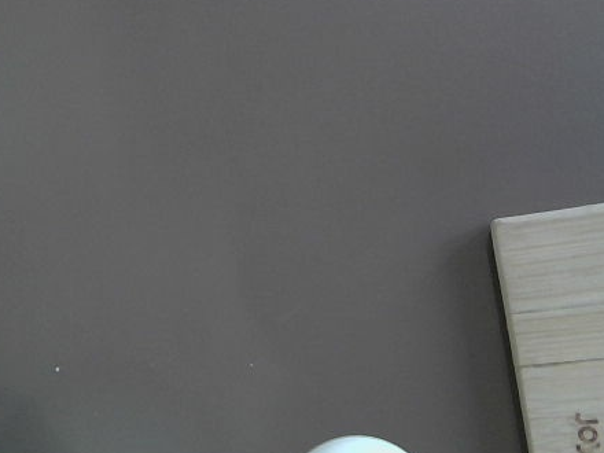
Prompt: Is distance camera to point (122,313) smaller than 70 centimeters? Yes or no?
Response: Yes

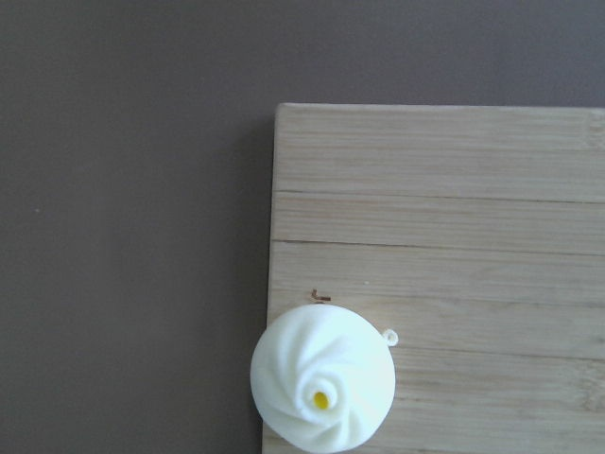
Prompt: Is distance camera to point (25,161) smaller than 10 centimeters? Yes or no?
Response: No

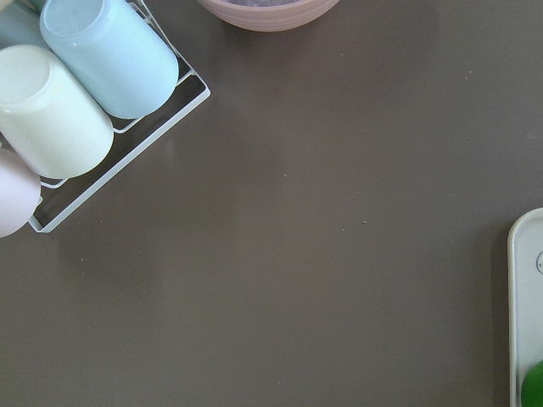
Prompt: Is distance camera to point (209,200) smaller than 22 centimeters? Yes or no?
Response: No

